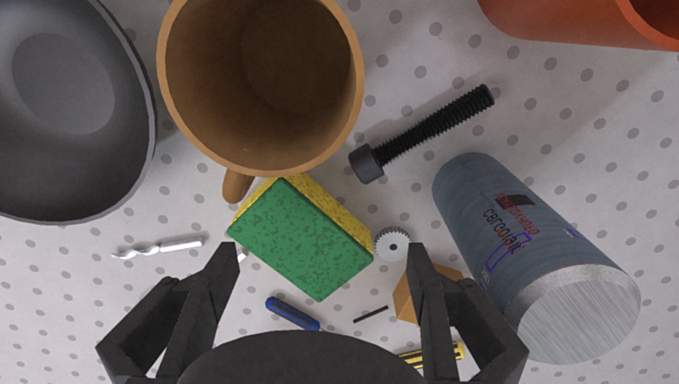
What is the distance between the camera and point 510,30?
197mm

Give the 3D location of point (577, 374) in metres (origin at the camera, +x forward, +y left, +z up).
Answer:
(0.345, -0.236, -0.181)

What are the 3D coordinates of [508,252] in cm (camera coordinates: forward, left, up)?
(15.1, -7.3, -2.6)

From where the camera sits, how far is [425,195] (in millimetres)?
261

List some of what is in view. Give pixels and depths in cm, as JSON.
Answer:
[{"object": "mug", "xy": [260, 83], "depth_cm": 22.3}, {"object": "bolt", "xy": [440, 122], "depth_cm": 21.9}, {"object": "sponge", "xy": [303, 234], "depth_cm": 23.1}, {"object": "screwdriver", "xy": [292, 314], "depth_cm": 30.0}, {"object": "gear", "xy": [391, 243], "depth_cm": 27.0}, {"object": "can", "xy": [534, 263], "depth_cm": 13.7}]

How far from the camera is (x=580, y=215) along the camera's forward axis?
0.268m

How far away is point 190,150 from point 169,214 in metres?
0.058

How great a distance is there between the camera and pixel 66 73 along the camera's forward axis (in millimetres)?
222

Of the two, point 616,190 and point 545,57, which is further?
point 616,190

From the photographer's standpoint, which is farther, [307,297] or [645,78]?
[307,297]

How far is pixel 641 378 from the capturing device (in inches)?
13.64

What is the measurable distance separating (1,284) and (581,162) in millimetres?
480

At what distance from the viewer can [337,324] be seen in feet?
1.046

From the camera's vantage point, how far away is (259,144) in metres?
0.165

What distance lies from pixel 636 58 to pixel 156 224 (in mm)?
352

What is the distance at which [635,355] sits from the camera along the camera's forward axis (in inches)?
13.11

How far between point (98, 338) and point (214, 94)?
299 millimetres

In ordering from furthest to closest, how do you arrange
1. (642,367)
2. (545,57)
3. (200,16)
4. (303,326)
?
(642,367), (303,326), (545,57), (200,16)
